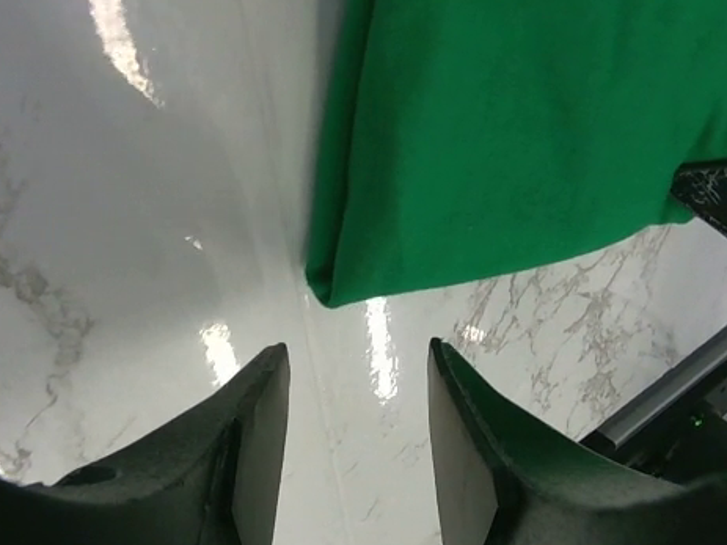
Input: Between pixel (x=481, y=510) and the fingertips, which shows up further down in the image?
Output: pixel (x=481, y=510)
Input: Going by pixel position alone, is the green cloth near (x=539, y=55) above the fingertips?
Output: yes
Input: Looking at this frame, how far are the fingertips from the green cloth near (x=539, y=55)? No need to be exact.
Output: 10 centimeters
